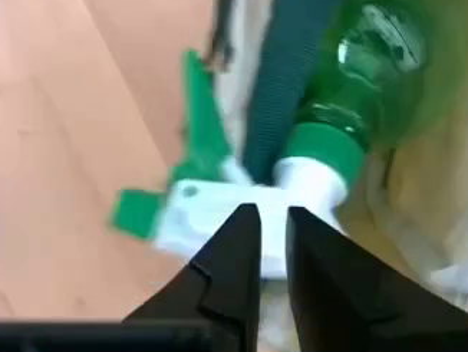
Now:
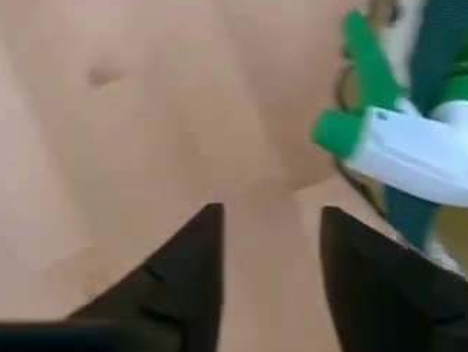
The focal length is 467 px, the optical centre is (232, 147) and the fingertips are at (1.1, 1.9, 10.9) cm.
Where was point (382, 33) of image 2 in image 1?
[217, 77]
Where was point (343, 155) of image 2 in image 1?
[144, 236]
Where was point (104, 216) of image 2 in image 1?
out of view
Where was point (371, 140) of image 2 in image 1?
[171, 221]
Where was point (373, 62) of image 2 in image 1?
[204, 113]
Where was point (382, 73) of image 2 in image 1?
[213, 127]
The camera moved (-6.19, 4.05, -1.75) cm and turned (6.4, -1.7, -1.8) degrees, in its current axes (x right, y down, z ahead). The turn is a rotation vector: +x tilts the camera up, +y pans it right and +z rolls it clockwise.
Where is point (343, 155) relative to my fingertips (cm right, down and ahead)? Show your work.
In image 1: (144, 236)
Lens distortion: small
With the camera's turn undone = (144, 236) rotated by (-6.4, 1.7, 1.8) degrees = (152, 288)
Parallax in x = 152 − 343 = -191 px
Pixels from centre = 152 − 232 = -80 px
Depth = (focal length × move right − pixels from centre × move ahead) ÷ parallax = (467 × (-6.19) − (-80) × (-1.75)) ÷ (-191) = (-2890.73 − 140) ÷ (-191) = -3030.73 ÷ (-191) = 15.9 cm
Right of the camera = (x − centre x) × depth ÷ focal length = (343 − 232) × 15.9 ÷ 467 = 3.8 cm
Down from the camera = (y − centre y) × depth ÷ focal length = (155 − 147) × 15.9 ÷ 467 = 0.3 cm
From the fingertips = (right, down, depth) − fingertips = (3.8, 0.3, 15.9) − (1.1, 1.9, 10.9) = (2.7, -1.6, 5.0) cm
Between the fingers? no
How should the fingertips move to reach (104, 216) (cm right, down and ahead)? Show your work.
In image 1: out of view, so can't triangulate
Depth ≈ 31.5 cm
Right of the camera = (x − centre x) × depth ÷ focal length = (104 − 232) × 31.5 ÷ 467 = -8.6 cm
Down from the camera = (y − centre y) × depth ÷ focal length = (216 − 147) × 31.5 ÷ 467 = 4.7 cm
From the fingertips = (right, down, depth) − fingertips = (-8.6, 4.7, 31.5) − (1.1, 1.9, 10.9) = (-9.7, 2.8, 20.6) cm
Between the fingers? no
